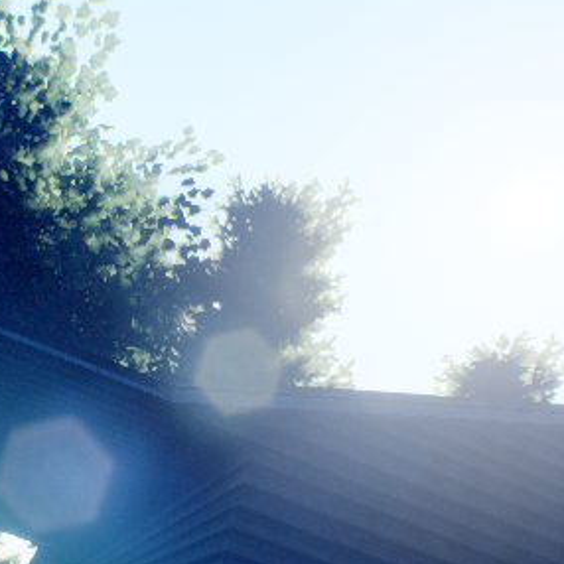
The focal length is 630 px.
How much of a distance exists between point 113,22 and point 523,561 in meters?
27.0

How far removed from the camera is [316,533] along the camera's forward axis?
6.20m

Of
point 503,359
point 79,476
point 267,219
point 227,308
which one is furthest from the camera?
point 503,359

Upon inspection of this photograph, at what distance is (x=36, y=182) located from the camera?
86.7 feet

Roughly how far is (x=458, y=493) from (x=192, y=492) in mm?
3182

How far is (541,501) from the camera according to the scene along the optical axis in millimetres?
7599

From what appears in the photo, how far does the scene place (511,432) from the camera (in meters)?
7.92

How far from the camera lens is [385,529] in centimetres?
656

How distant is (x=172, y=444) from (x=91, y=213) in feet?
50.5

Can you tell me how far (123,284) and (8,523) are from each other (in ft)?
30.7

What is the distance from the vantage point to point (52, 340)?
5.43 metres

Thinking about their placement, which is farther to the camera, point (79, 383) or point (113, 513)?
point (113, 513)

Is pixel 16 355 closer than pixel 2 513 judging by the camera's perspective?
Yes

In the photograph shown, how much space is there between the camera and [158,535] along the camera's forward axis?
8.58 metres

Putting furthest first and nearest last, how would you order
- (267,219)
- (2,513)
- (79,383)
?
(267,219) → (2,513) → (79,383)

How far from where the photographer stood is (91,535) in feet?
40.1

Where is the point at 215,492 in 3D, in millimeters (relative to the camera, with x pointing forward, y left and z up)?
(6866, 732, -2378)

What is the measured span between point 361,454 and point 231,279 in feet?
58.3

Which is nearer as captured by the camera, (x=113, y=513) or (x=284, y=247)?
(x=113, y=513)

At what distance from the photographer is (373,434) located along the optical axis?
7.09 meters

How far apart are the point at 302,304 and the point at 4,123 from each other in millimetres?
14190

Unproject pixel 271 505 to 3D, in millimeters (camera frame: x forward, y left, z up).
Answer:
(6141, 96, -2248)

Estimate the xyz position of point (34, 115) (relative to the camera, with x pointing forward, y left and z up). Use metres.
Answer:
(28.25, 10.95, 7.20)
